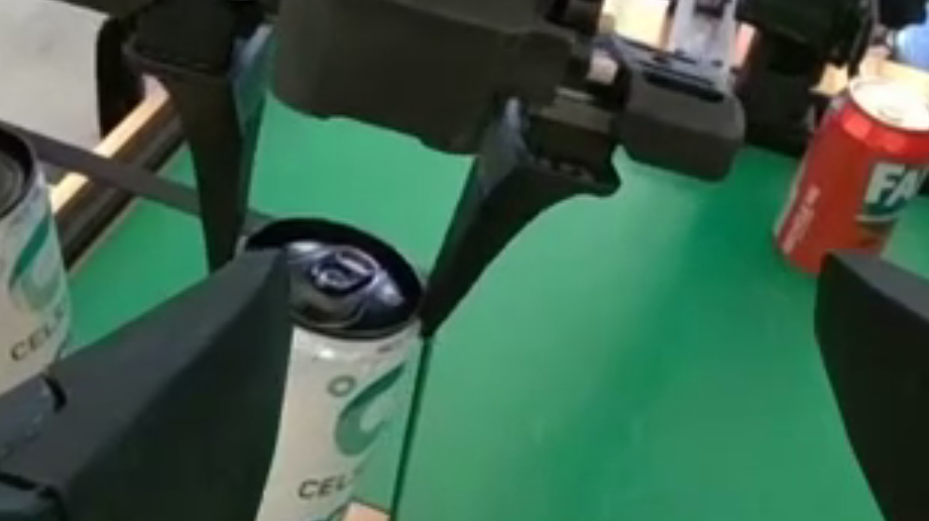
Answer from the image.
### Is the sign of range_to(the red can at (876, 143)) minus range_to(the slim can at (352, 280)) negative or positive?
positive

### Suppose a sound pulse were emitted from the camera. Which would it hit later, the red can at (876, 143) or the slim can at (352, 280)?
the red can

### To push the red can at (876, 143) toward the slim can at (352, 280), which side of the red can at (876, 143) does my hand go on, right or left, from the camera's view?
right

